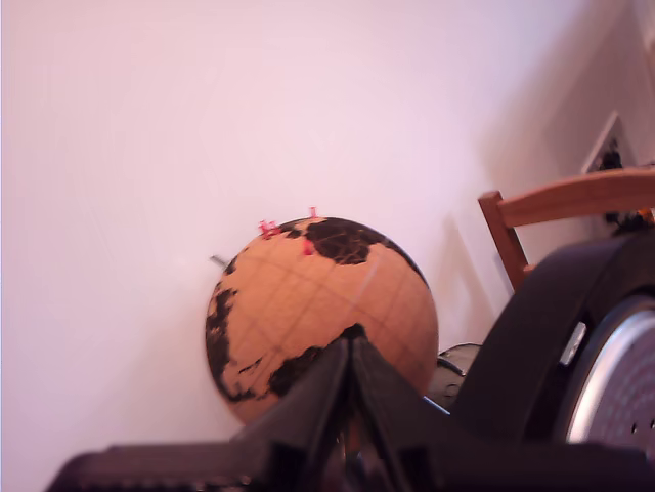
Comparing how far the point at (346, 350) and the point at (419, 402) are from the camera, the farther is the point at (346, 350).
From the lens, the point at (263, 427) is about 8.4 cm away.
For the point at (388, 417) versus the point at (175, 450), closer to the camera is the point at (175, 450).
The camera's distance to the point at (577, 467) comes out to 5.3 cm.
Seen from the camera, the point at (461, 462) lies at a depth of 5.4 cm.
